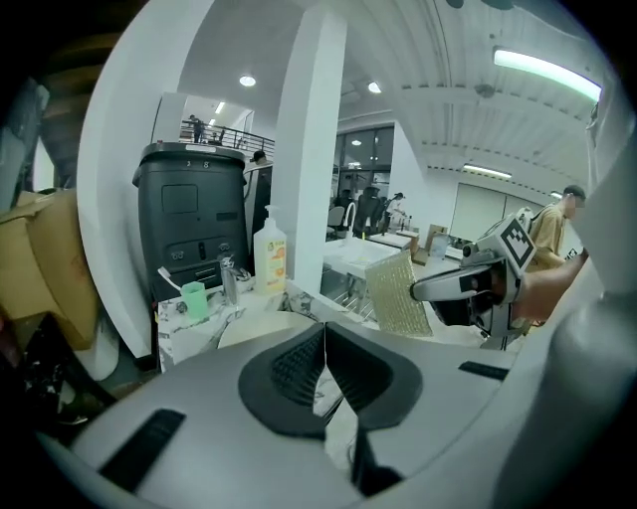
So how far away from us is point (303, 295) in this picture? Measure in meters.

The range from the camera to point (303, 295) is 0.51 m.

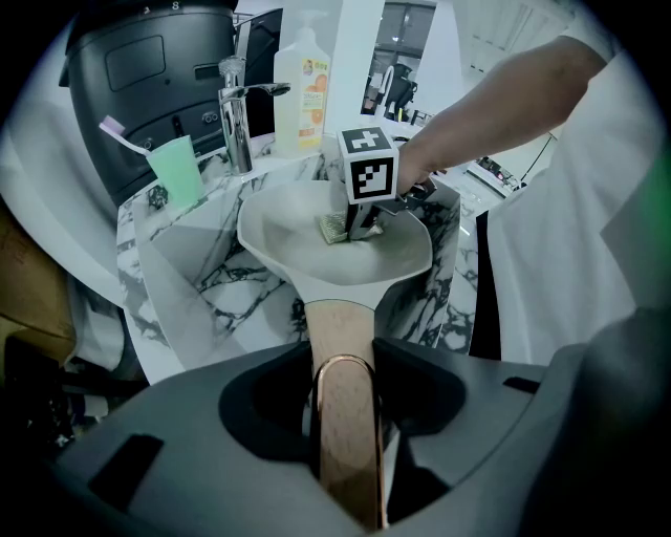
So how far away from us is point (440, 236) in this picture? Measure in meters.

The range from the camera to point (440, 236) is 0.23 m.

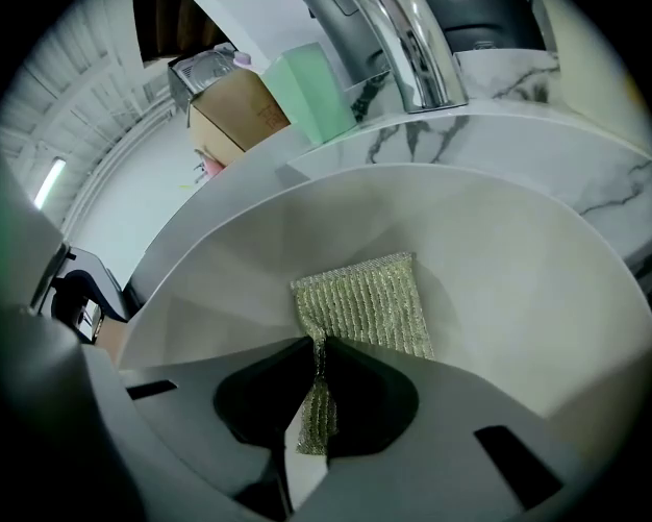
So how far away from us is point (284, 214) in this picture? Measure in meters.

The range from the camera to point (284, 214) is 0.11 m.

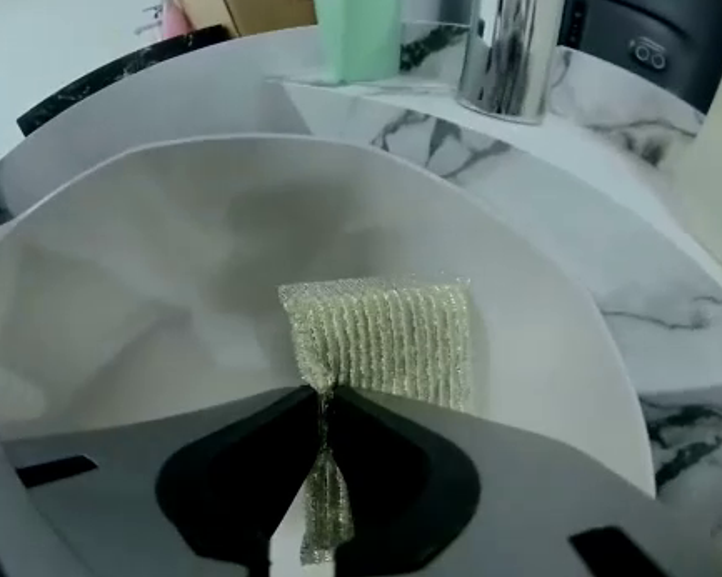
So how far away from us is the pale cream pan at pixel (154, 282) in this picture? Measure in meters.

The range from the camera to the pale cream pan at pixel (154, 282) is 0.12 m.

